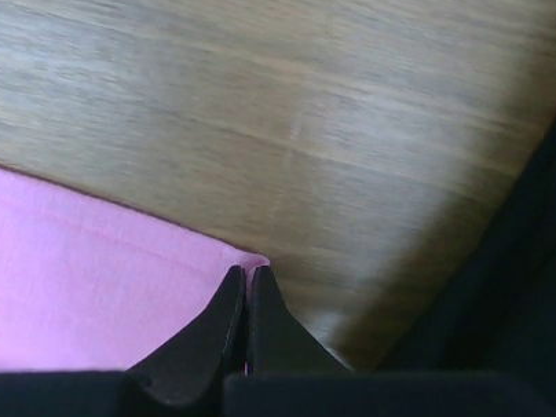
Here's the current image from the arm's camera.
(1) Tell me how far into the scene the surface at (416, 175) sits, measured from the camera.
Solution: 0.148m
(2) Give me the range from the camera to the surface at (214, 174).
Solution: 0.147m
(3) camera to the surface at (17, 139) distance pls
Solution: 0.143m
(4) What's the z-distance of the surface at (208, 310) from the camera?
Solution: 0.110m
(5) which is nearer, the surface at (101, 131) or the surface at (523, 286)
Solution: The surface at (523, 286)
